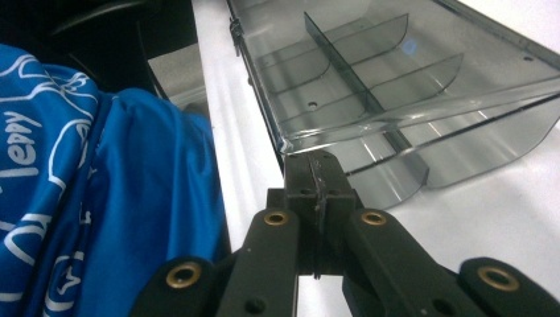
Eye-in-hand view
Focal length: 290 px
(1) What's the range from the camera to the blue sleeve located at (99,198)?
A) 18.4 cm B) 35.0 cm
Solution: A) 18.4 cm
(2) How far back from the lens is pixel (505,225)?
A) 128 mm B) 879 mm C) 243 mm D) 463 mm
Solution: A) 128 mm
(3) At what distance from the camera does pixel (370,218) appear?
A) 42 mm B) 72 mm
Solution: B) 72 mm
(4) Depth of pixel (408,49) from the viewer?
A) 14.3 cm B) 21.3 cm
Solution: B) 21.3 cm
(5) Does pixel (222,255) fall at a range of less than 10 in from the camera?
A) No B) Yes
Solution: B) Yes
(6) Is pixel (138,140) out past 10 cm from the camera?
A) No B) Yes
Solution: B) Yes
